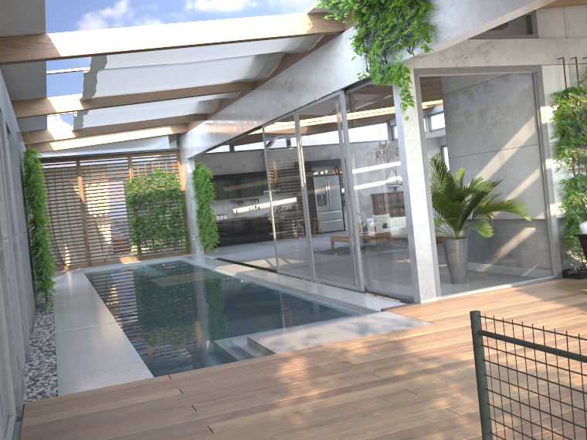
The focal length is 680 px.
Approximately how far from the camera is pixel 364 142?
347 inches

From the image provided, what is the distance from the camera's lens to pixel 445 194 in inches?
309

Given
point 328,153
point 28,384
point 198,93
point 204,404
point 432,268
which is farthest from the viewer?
point 198,93

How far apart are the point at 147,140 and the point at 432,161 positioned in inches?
536

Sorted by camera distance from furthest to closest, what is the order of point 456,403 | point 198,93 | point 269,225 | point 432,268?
point 269,225
point 198,93
point 432,268
point 456,403

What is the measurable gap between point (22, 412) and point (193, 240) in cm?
1479

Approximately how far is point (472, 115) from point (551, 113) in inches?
45.6

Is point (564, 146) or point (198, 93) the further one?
point (198, 93)

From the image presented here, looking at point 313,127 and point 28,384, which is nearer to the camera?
point 28,384

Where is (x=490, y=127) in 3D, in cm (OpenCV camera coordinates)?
(235, -110, 807)

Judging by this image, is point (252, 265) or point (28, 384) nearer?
point (28, 384)

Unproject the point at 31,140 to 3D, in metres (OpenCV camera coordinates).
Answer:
(-5.80, -1.78, 15.45)

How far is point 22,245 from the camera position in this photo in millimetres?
8557

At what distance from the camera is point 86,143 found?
1815 cm

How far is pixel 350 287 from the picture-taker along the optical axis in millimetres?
9530

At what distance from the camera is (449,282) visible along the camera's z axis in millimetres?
7870

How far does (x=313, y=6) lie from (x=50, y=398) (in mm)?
5426

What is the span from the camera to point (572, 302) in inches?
266

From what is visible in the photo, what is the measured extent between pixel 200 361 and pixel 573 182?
197 inches

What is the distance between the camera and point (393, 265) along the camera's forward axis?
8.42m

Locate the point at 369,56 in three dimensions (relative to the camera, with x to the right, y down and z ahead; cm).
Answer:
(86, -185, 766)

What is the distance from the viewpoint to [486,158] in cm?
805

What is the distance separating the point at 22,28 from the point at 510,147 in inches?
223
